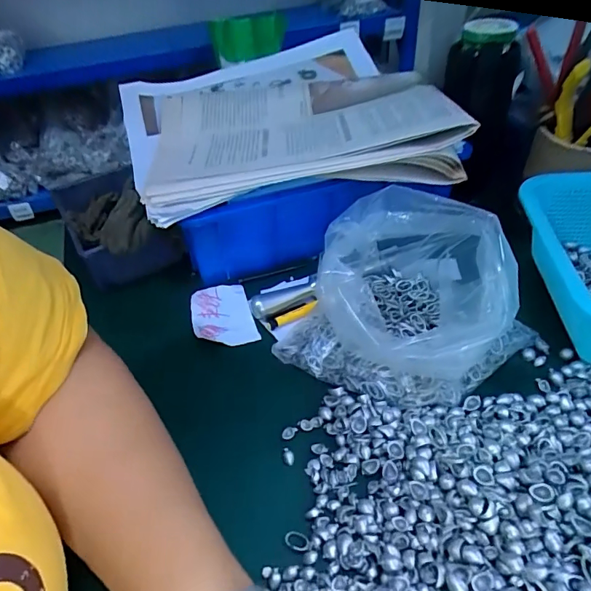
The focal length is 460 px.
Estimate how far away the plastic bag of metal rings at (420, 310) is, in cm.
34.1
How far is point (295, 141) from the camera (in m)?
0.456
